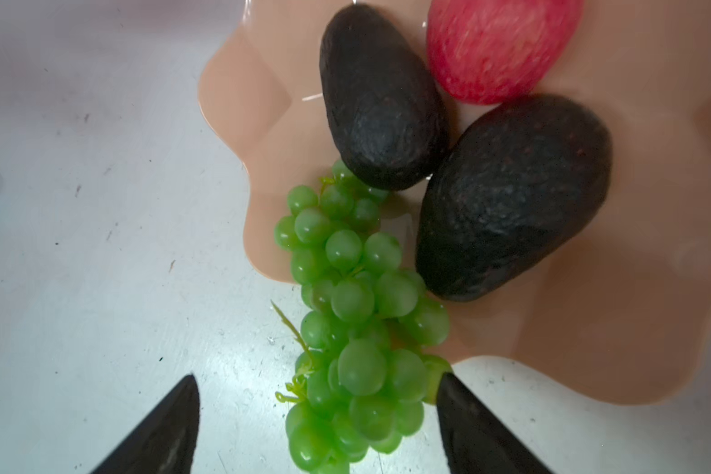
**Question:** Which has fewer pixel columns between it and the image's left edge: the red fruit near (503, 26) or the grapes near (357, 316)?
**Answer:** the grapes

**Question:** Is a leftward move in the image the correct choice for getting from the red fruit near (503, 26) to the grapes near (357, 316)?
**Answer:** yes

